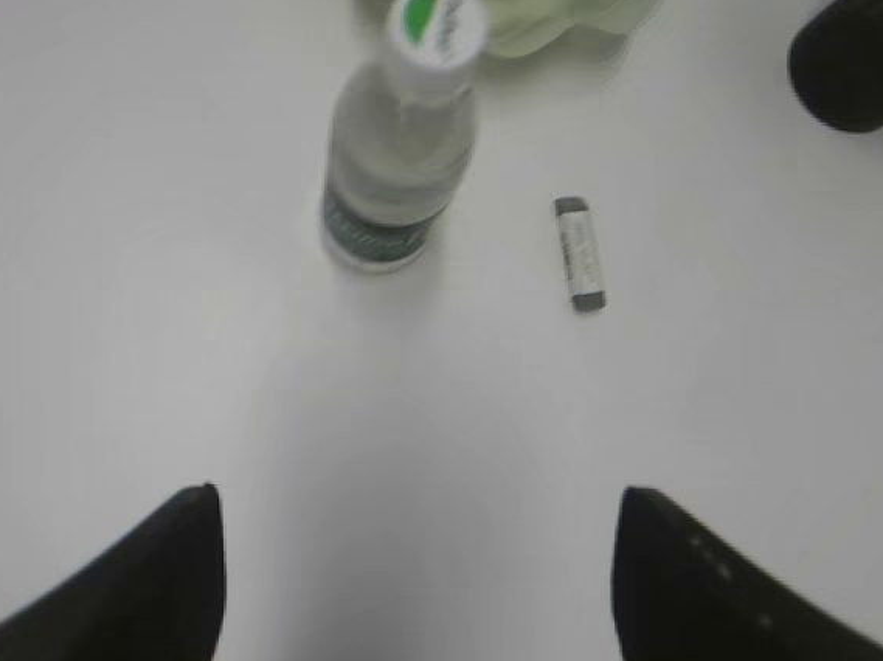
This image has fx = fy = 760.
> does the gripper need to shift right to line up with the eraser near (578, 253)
yep
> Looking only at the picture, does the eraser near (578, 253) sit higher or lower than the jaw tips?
higher
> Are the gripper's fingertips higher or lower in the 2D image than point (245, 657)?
higher
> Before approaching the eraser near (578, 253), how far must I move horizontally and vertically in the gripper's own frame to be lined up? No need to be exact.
9 centimetres to the right, 3 centimetres down
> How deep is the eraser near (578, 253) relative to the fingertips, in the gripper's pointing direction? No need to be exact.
30 centimetres
